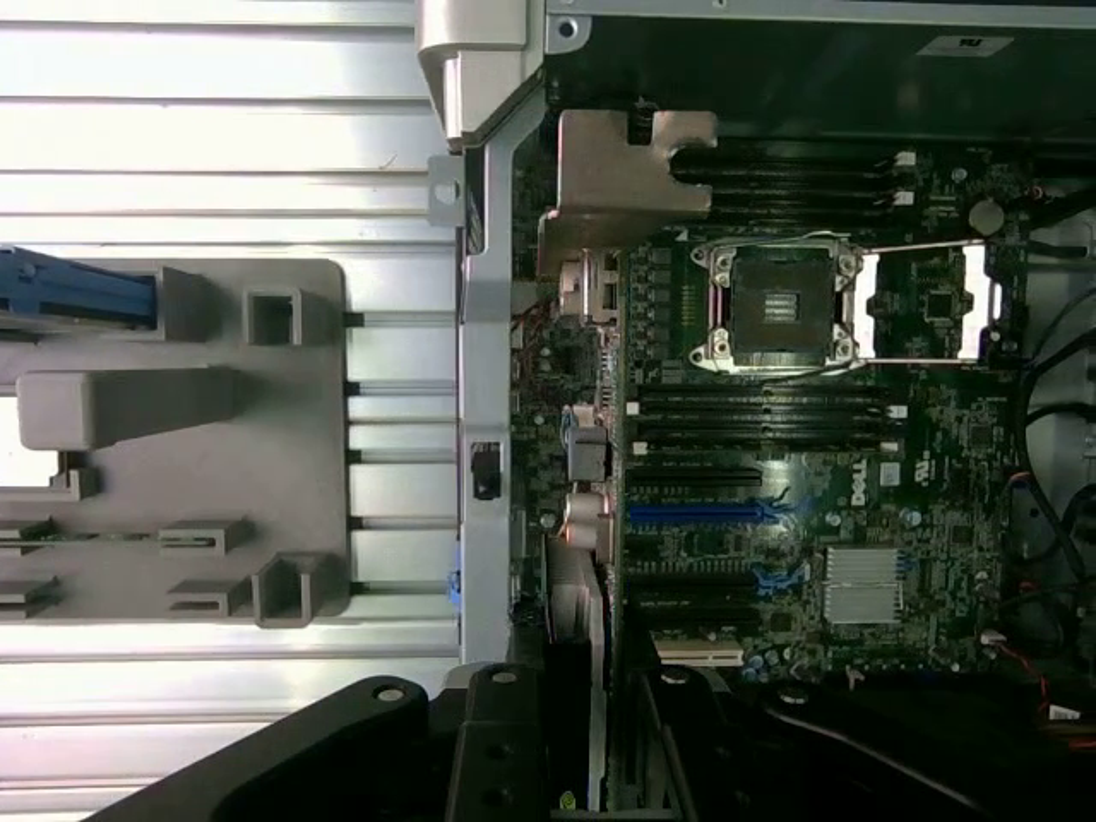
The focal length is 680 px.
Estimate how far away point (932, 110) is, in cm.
32.7
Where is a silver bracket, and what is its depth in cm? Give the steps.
Location: (442, 170)
Opposite edges: (446, 156), (446, 226)
Size in pixels = 226 - 156 = 70 px
Actual size ≈ 2.4 cm
Distance = focal length · actual size / size in pixels = 680 · 2.4 / 70 = 23.3 cm
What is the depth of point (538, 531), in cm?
38.1
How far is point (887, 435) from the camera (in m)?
0.38
